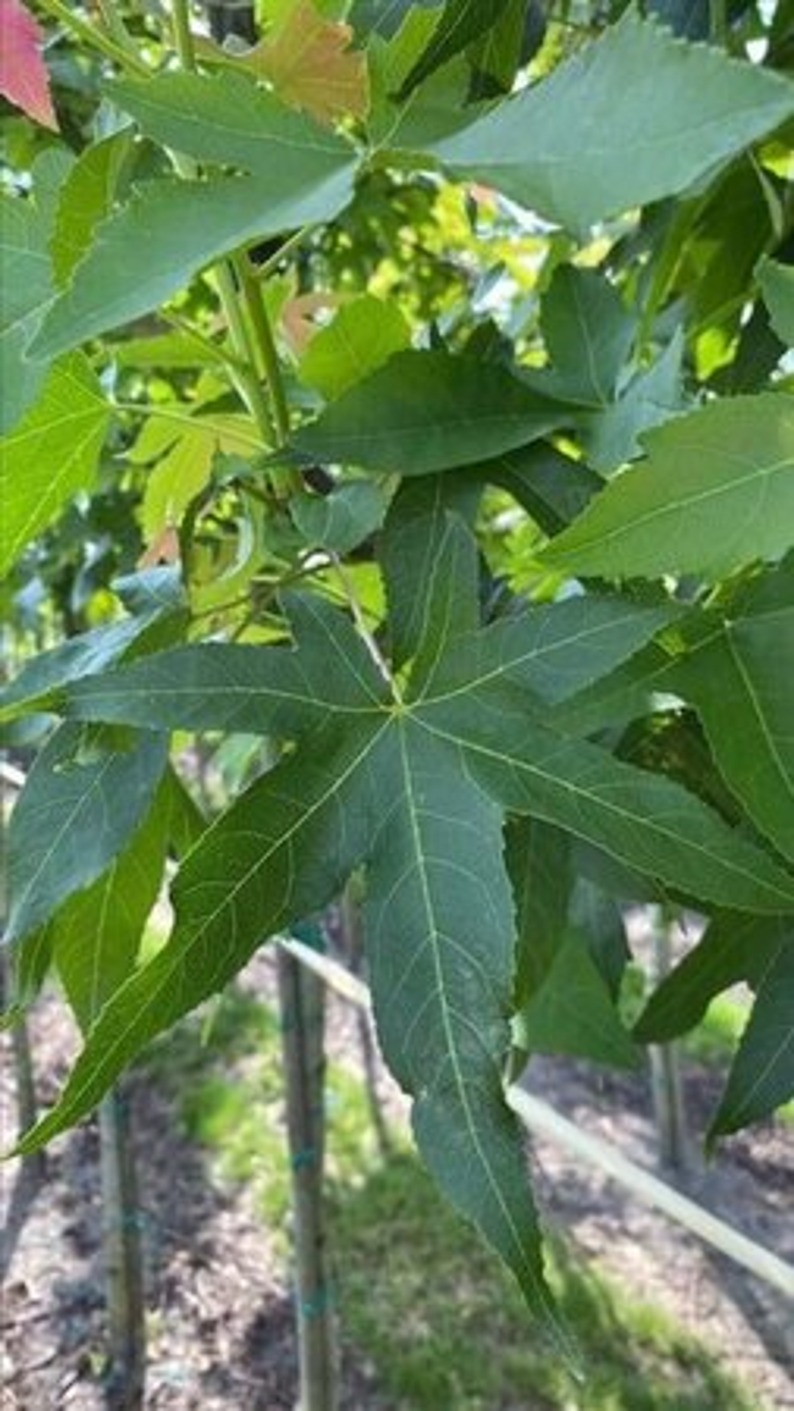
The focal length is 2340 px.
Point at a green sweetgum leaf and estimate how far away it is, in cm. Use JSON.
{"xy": [180, 243], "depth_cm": 44.7}
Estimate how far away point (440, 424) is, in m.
0.528
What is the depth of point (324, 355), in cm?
53.5
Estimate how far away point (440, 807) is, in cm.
49.7
